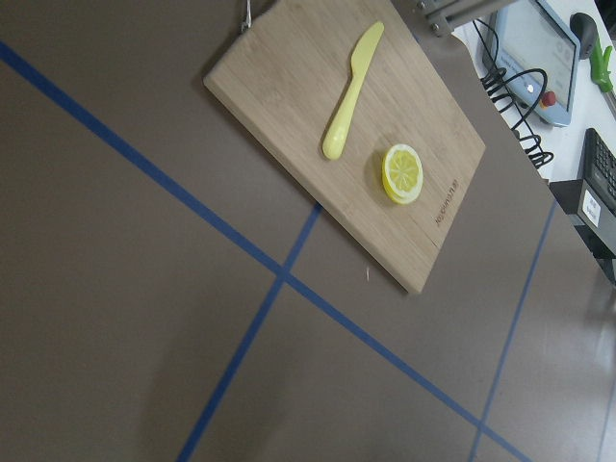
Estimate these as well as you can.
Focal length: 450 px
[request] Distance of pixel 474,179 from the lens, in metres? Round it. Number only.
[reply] 0.62
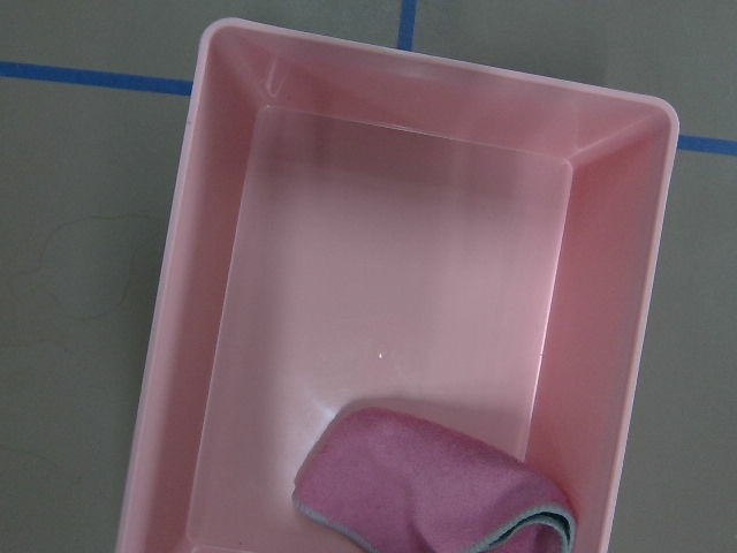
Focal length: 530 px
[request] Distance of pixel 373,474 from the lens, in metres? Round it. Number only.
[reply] 0.34
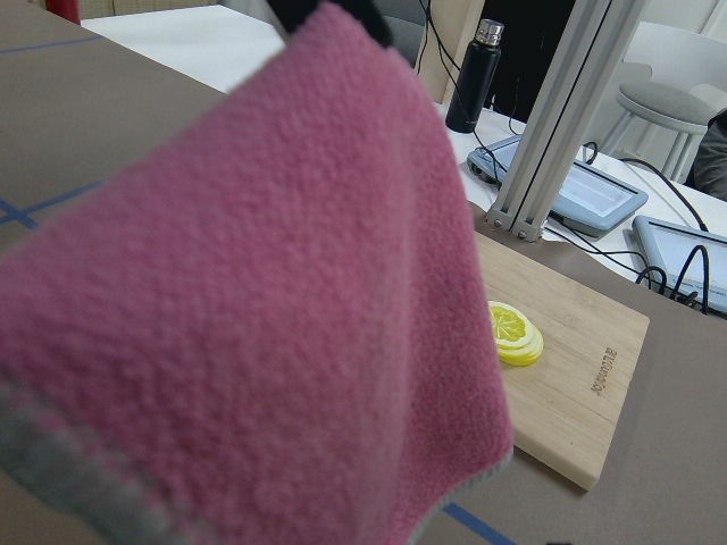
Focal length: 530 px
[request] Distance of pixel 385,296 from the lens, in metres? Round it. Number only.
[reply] 0.12
